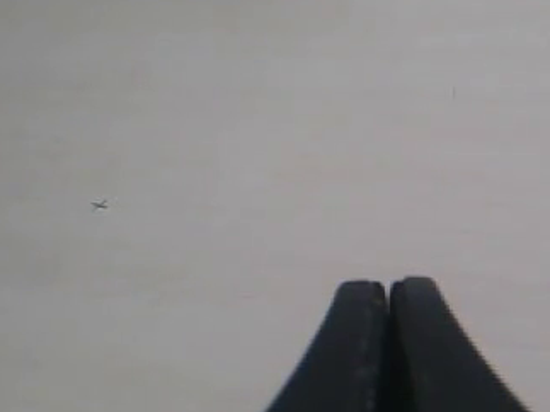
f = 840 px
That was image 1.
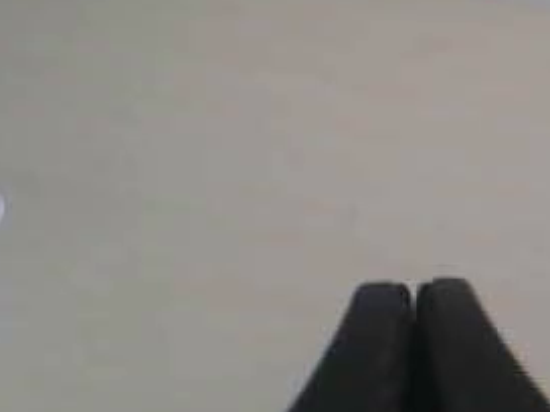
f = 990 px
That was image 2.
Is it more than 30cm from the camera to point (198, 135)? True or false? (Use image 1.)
true
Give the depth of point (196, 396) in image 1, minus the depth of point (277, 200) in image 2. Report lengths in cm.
-14
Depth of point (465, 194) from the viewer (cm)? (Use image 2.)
50
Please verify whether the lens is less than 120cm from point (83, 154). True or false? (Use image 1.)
true
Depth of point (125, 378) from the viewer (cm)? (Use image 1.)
37
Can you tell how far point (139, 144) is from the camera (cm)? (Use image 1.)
50
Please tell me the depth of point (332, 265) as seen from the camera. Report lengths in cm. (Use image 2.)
46
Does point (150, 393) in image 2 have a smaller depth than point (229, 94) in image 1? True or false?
true
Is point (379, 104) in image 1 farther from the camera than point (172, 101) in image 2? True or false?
false
